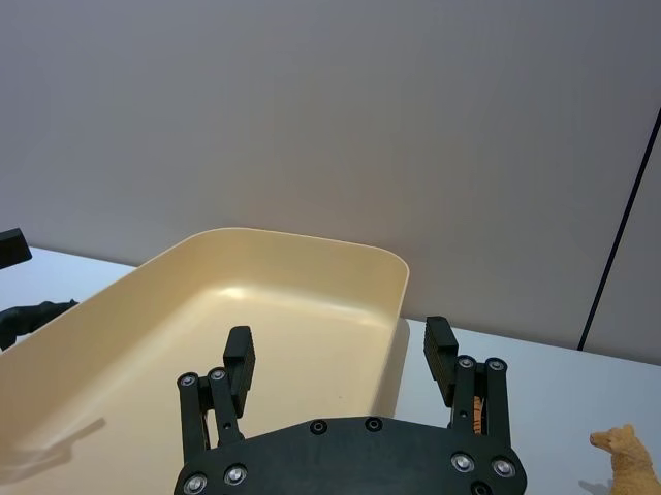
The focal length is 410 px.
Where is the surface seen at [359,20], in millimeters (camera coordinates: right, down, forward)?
(26, -196, 346)

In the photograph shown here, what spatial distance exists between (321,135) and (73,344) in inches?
11.10

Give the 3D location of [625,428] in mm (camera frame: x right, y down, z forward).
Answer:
(182, 112, 248)

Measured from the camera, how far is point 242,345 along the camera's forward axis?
0.166 m

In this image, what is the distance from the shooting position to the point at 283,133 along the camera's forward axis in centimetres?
41.1

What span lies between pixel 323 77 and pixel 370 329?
0.826 ft

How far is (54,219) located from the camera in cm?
55.9

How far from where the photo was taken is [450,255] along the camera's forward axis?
1.358ft

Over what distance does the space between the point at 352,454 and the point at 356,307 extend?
34.4cm

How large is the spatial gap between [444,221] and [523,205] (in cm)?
7.2

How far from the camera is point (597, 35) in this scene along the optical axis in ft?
0.999

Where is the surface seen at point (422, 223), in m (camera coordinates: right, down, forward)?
(0.094, -0.025, 0.408)

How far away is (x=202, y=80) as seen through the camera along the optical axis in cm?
41.1

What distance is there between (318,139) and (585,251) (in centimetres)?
27.2

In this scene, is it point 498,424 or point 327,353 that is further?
point 327,353

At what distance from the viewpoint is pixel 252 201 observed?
0.457m

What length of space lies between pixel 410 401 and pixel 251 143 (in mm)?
295

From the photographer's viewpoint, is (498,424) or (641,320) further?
(641,320)

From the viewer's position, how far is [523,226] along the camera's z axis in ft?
1.246

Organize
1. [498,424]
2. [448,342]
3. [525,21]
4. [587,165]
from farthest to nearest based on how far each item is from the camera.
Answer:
[587,165], [525,21], [448,342], [498,424]

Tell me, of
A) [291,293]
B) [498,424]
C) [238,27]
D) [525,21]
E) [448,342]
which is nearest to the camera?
[498,424]

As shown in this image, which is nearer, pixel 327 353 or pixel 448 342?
pixel 448 342

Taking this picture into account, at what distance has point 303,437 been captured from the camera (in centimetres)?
11.2
